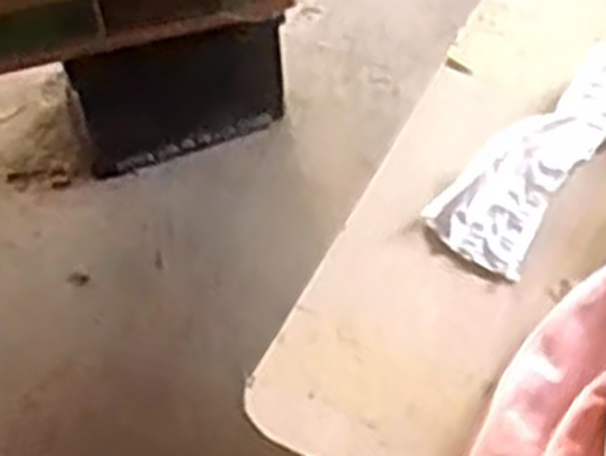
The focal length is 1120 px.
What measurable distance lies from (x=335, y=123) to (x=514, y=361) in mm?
682

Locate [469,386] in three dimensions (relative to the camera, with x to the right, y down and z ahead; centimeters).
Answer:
(8.3, 8.0, 58.5)

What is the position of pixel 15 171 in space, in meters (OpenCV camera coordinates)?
(-0.321, -0.063, 1.228)

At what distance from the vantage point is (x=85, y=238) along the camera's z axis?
1.178m

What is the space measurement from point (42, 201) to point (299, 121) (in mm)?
294

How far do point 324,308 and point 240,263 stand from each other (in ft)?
1.812

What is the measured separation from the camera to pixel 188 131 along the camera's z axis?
4.013 ft

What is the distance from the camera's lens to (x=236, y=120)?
4.027ft

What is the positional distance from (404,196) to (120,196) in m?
0.618

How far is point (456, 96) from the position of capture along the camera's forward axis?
697 millimetres

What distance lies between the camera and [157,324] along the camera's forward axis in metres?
1.127

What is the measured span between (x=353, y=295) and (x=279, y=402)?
0.077 metres

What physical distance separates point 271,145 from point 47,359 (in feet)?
1.107

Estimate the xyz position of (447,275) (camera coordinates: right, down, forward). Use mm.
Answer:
(78, 25, 624)

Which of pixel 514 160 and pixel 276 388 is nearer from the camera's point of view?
pixel 276 388

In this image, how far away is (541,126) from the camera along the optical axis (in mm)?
662

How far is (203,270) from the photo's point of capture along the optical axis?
116.8 centimetres

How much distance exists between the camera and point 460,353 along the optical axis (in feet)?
1.960

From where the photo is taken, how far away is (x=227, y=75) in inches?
47.32
